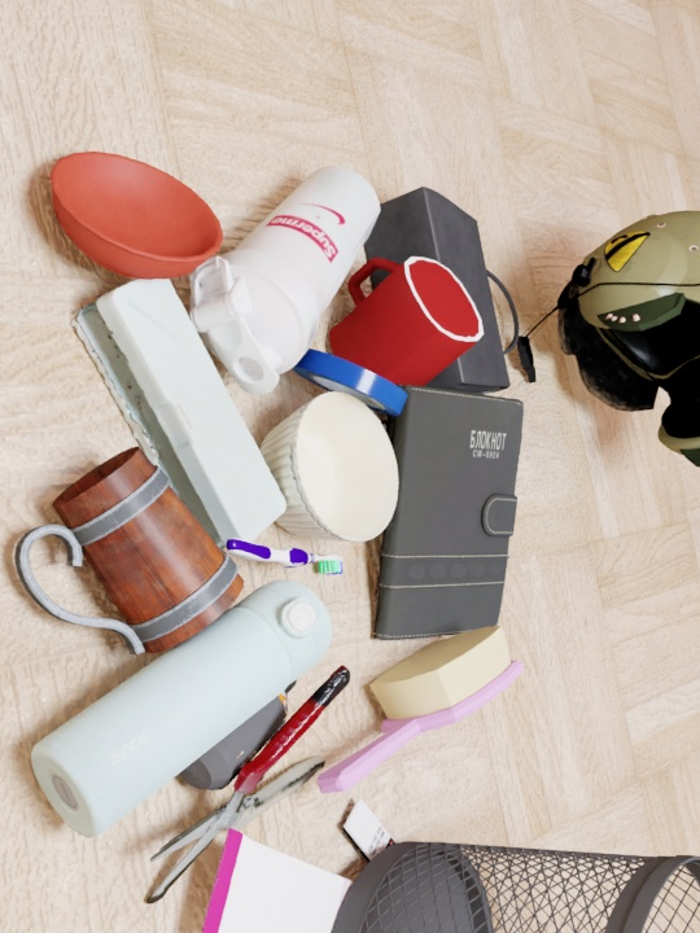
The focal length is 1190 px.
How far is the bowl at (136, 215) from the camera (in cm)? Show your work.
Edges: (52, 166), (220, 249)
Actual span parallel to the image plane ≈ 12.8 cm
Span in pixels = √((220 - 52)² + (249 - 166)²) = 187 px
Depth = focal length · actual span / span in pixels = 1190 · 12.8 / 187 = 81.5 cm
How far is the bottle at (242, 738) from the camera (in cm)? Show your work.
Edges: (178, 780), (286, 694)
Actual span parallel to the image plane ≈ 9.4 cm
Span in pixels = √((286 - 178)² + (780 - 694)²) = 138 px
Depth = focal length · actual span / span in pixels = 1190 · 9.4 / 138 = 81.1 cm
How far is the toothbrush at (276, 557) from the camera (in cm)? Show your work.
Edges: (224, 544), (344, 568)
Actual span parallel to the image plane ≈ 8.8 cm
Span in pixels = √((344 - 224)² + (568 - 544)²) = 122 px
Depth = focal length · actual span / span in pixels = 1190 · 8.8 / 122 = 85.8 cm
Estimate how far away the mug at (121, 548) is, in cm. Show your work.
Edges: (67, 487), (185, 641)
Actual span parallel to the image plane ≈ 12.3 cm
Span in pixels = √((185 - 67)² + (641 - 487)²) = 194 px
Depth = focal length · actual span / span in pixels = 1190 · 12.3 / 194 = 75.4 cm
